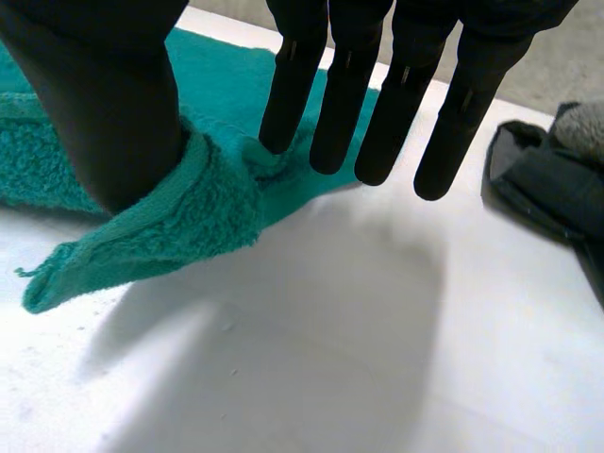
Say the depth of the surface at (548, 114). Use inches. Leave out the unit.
21.4
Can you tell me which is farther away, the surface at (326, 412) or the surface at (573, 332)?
surface at (573, 332)
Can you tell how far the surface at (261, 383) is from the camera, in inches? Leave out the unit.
4.6
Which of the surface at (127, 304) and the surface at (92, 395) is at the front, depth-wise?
surface at (92, 395)
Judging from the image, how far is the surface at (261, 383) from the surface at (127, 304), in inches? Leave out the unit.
2.1
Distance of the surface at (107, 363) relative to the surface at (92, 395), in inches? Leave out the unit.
0.4
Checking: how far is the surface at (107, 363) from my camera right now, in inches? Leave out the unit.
4.3
